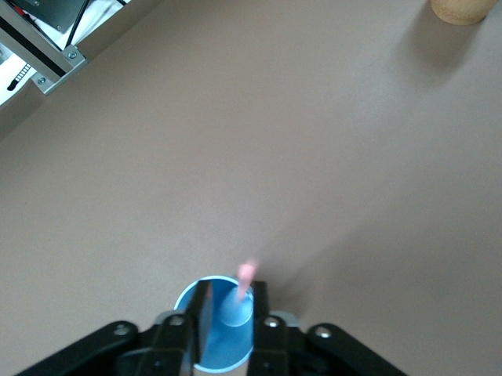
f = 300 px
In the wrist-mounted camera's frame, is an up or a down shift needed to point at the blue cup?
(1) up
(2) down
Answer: (2)
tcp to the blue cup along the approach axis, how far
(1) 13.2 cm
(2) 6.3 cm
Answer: (1)
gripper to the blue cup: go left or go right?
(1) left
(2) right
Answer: (1)
